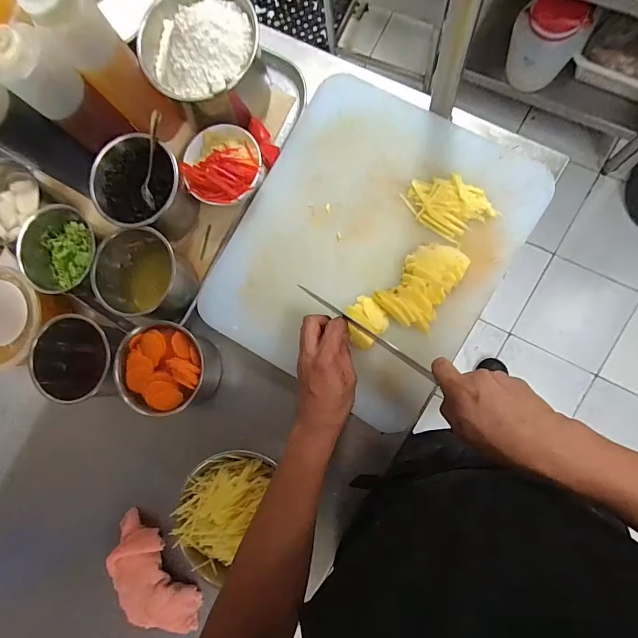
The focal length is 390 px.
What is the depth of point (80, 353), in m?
0.52
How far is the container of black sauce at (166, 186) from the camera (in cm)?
54.7
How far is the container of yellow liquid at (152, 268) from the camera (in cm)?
54.9
